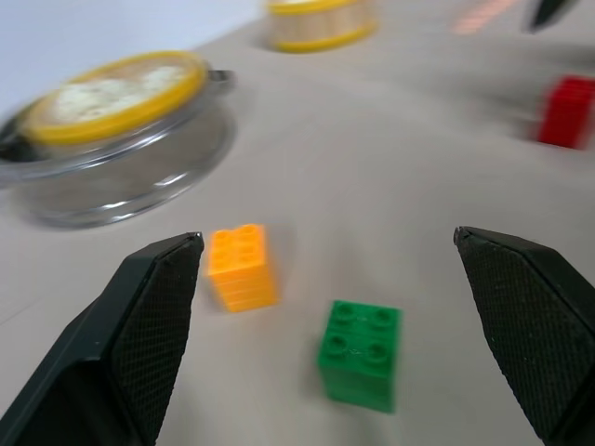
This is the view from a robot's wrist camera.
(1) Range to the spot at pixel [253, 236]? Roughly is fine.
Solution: It's 8 inches away.
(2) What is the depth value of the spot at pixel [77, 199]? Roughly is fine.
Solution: It's about 12 inches away.
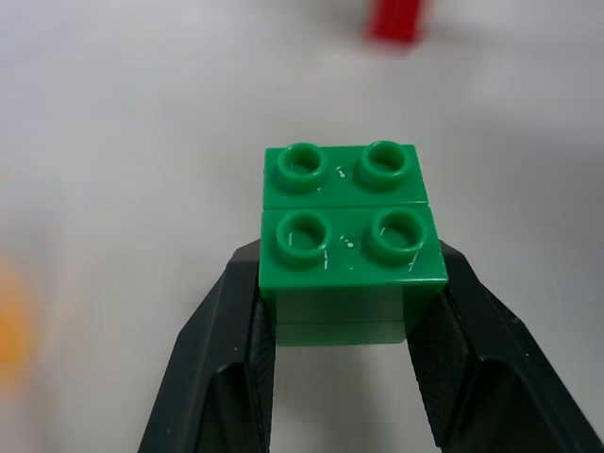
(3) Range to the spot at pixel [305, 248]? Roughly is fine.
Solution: It's 3 inches away.
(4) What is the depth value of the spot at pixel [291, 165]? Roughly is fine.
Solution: It's about 3 inches away.
